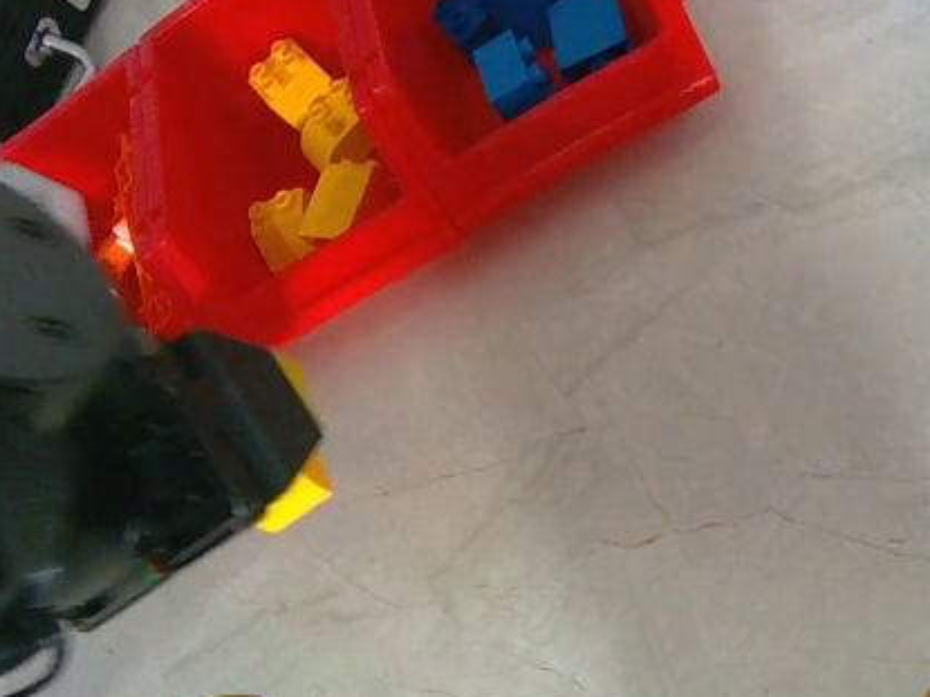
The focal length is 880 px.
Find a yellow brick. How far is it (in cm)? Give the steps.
Pixel: (287, 79)
Edges: (267, 59), (313, 105)
Size in pixels = sqrt((313 - 267)^2 + (105 - 59)^2) = 65 px
True size ≈ 3.3 cm
Depth = focal length * true size / size in pixels = 880 * 3.3 / 65 = 44.7 cm
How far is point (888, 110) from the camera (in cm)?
33.3
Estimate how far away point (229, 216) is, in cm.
41.8
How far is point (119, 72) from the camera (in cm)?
44.0
